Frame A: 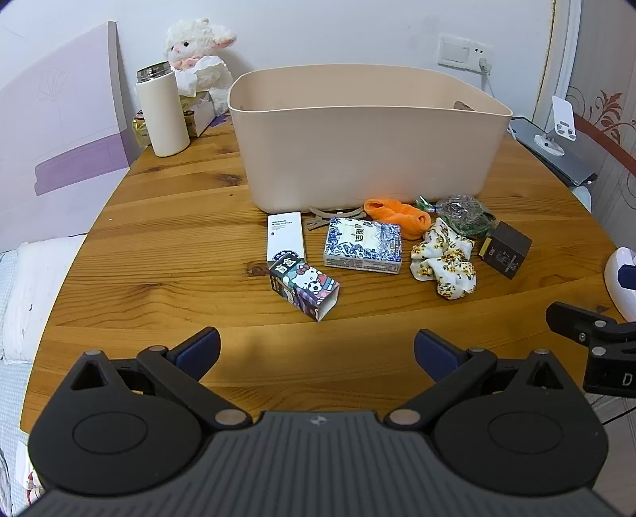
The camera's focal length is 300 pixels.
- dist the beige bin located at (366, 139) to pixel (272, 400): 8.4 in.
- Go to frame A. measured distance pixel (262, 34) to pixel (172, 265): 22.7 in.
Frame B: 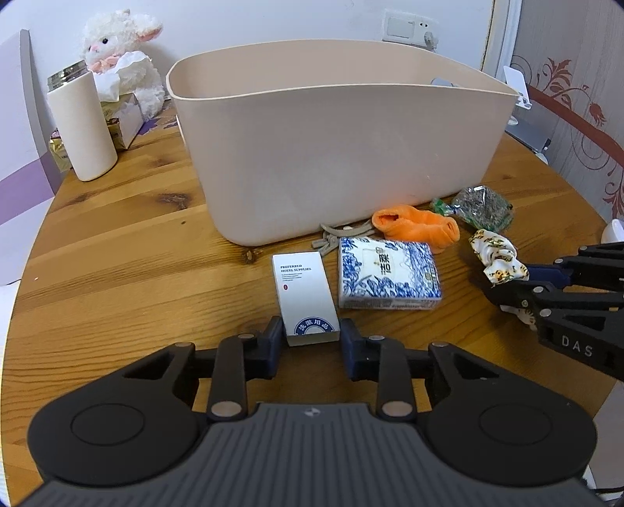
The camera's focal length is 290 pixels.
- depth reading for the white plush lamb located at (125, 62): 12.3 in.
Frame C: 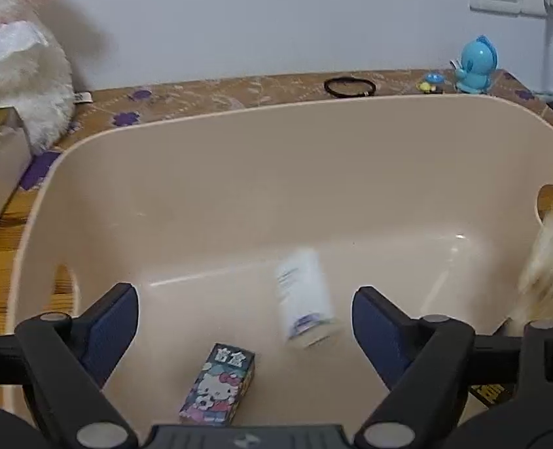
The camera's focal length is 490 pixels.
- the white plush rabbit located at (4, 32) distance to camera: 14.8 in.
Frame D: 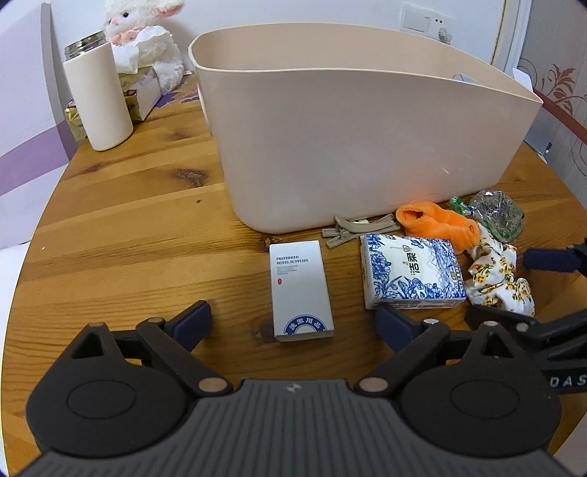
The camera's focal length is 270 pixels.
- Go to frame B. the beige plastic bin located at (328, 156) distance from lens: 6.4 in.
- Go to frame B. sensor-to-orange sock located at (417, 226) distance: 8.0 in.
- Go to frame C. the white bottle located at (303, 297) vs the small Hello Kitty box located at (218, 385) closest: The small Hello Kitty box.
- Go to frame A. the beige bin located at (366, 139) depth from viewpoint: 9.2 in.
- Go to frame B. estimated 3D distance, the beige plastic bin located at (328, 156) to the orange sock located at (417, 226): 3.4 in.
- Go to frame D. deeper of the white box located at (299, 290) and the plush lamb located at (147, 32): The plush lamb.
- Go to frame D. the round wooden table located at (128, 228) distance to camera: 7.8 in.
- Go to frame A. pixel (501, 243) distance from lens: 9.2 in.
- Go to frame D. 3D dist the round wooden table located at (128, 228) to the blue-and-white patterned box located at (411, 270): 8.5 in.
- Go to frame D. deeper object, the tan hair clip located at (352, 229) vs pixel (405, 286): The tan hair clip located at (352, 229).
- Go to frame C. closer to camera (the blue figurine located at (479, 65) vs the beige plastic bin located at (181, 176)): The beige plastic bin.
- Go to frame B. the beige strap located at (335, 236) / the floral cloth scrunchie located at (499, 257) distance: 4.7 in.
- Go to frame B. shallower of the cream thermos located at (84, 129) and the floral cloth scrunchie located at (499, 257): The floral cloth scrunchie.
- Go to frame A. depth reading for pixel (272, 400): 7.0 in.
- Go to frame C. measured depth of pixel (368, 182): 12.8 in.
